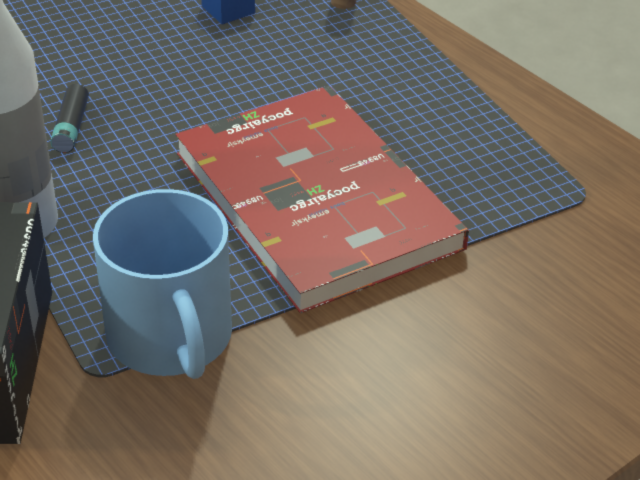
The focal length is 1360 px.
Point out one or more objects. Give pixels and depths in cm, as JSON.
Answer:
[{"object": "mug", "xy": [168, 301], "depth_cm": 81.8}, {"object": "battery", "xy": [69, 118], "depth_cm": 103.2}]

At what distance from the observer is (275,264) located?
921mm

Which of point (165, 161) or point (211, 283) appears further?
point (165, 161)

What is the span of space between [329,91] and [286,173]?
10.7 centimetres

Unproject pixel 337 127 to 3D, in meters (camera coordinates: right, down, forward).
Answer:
(0.013, -0.085, 1.027)

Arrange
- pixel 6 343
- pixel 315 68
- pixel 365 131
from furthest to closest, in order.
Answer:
pixel 315 68 → pixel 365 131 → pixel 6 343

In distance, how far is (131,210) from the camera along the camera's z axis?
2.839 feet

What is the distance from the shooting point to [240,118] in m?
1.03

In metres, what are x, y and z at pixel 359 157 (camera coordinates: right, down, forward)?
(0.029, -0.061, 1.000)

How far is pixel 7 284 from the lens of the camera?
806 millimetres

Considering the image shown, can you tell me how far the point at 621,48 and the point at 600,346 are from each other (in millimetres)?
1951

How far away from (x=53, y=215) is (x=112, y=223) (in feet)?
0.39

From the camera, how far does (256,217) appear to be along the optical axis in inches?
37.32

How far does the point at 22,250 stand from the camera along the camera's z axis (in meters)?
0.83

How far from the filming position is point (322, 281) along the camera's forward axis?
90.1 centimetres

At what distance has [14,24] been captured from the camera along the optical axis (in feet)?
2.84

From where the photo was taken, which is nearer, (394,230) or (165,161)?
(394,230)

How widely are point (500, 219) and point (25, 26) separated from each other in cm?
45.3
